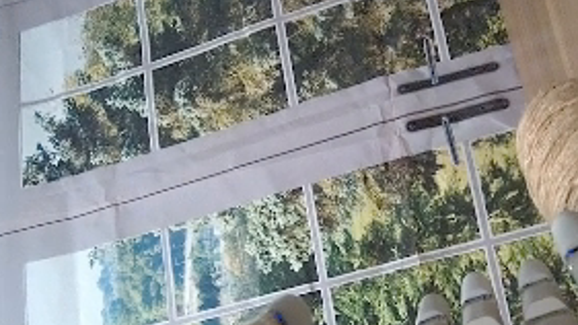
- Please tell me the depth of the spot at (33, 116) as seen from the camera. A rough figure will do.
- 78 centimetres
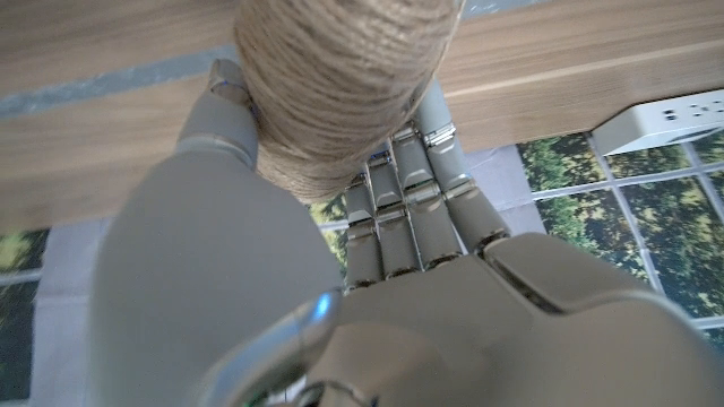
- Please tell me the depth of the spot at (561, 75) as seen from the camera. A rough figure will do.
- 27 centimetres
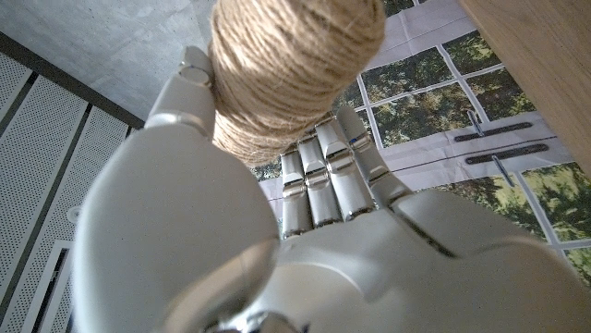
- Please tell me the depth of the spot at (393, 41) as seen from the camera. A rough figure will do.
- 57 centimetres
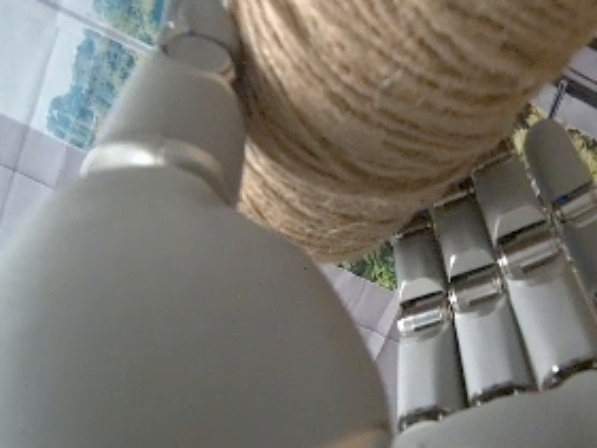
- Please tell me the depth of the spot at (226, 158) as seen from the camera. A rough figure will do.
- 9 centimetres
